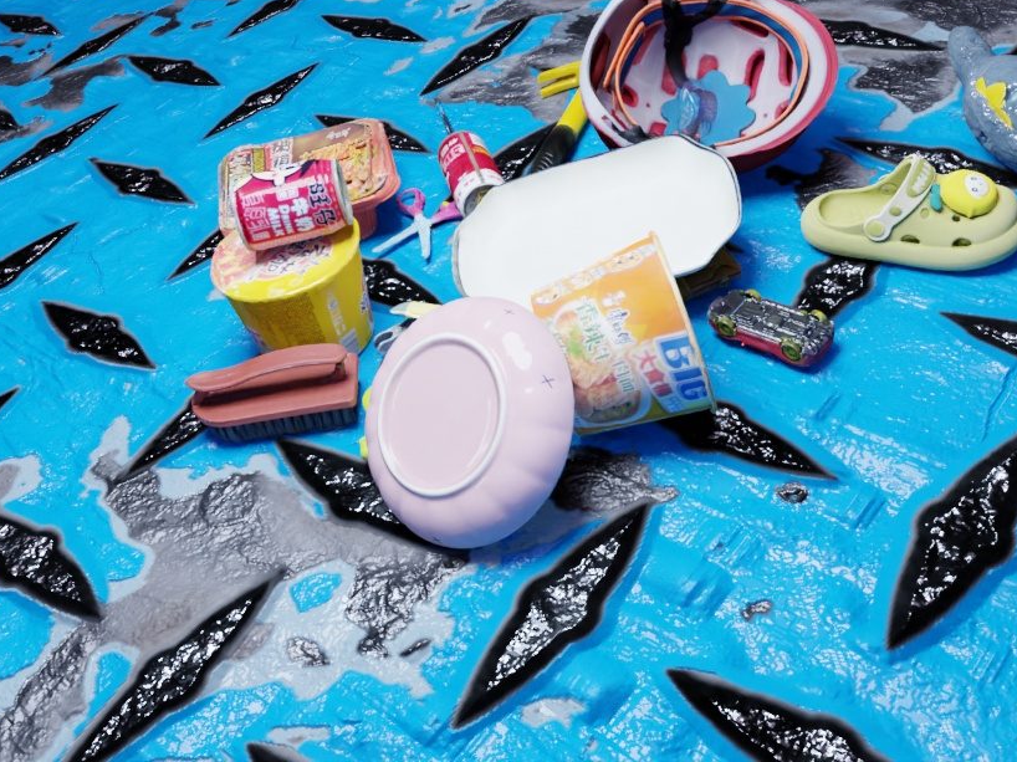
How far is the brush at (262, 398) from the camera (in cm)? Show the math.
Edge pixels: (190, 404), (357, 379)
Actual size across the line of sight ≈ 14.5 cm
Apparent size = √((357 − 190)² + (404 − 379)²) = 169 px
Focal length ≈ 1140 px
Depth = focal length × actual size / apparent size = 1140 × 14.5 / 169 = 97.8 cm
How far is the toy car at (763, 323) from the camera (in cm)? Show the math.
Edge pixels: (709, 307), (830, 346)
Actual size across the line of sight ≈ 10.5 cm
Apparent size = √((830 − 709)² + (346 − 307)²) = 127 px
Depth = focal length × actual size / apparent size = 1140 × 10.5 / 127 = 94.3 cm
